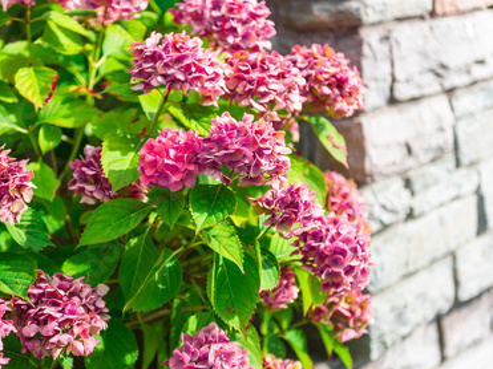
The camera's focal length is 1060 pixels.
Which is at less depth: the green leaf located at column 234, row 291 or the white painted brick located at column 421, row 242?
The green leaf.

